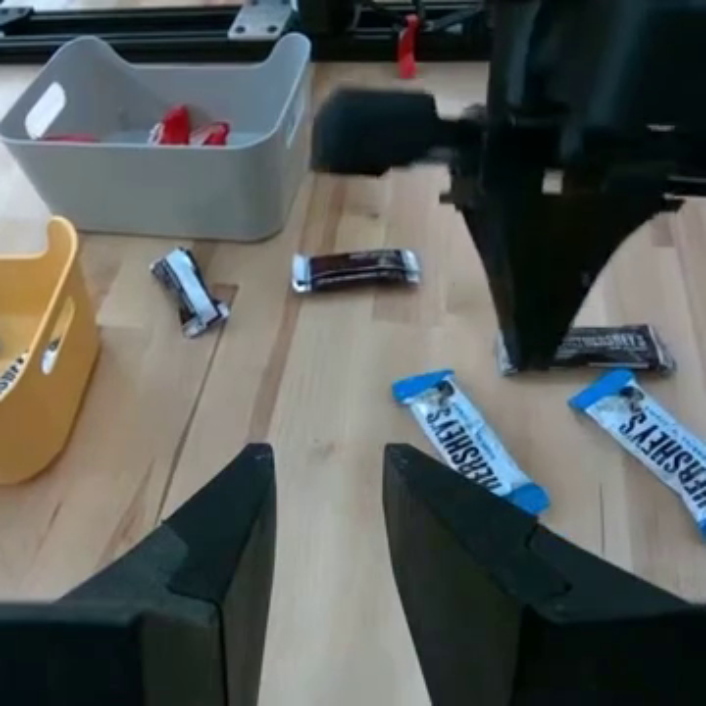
From the camera's perspective on the wrist, up or down to point at the grey basket at (x=124, y=185)? -> Head up to aim at the grey basket at (x=124, y=185).
Is the gripper to the left of the grey basket at (x=124, y=185) in the image? True or false? -> false
How far ahead of the fingertips, along the gripper's axis, is the grey basket at (x=124, y=185)? -> 33.2 centimetres.
